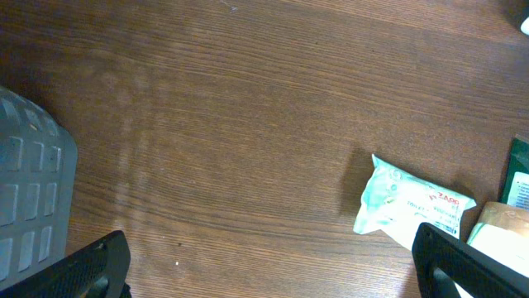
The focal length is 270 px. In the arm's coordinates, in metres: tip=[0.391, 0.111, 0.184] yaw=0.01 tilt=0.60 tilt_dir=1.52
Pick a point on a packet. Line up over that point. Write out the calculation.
Packet: at (405, 201)
Where the gripper would land: (255, 207)
Gap right in the image ≈ 0.147 m
Gap up in the image ≈ 0.010 m
Image right, in the arm's axes = (cos(yaw), sin(yaw)) = (cos(0.01), sin(0.01)) = (1.000, 0.010)
Image up, in the arm's axes = (-sin(yaw), cos(yaw)) = (-0.010, 1.000)
Move = gap right · image right + gap up · image up = 0.147 · (1.000, 0.010) + 0.010 · (-0.010, 1.000) = (0.147, 0.011) m
Goal = tip + move = (0.391, 0.111) + (0.147, 0.011) = (0.538, 0.122) m
Length of the move = √(0.147² + 0.011²) = 0.147 m
Already lined up (within 0.02 m)? 0.147 ≥ 0.02, so no
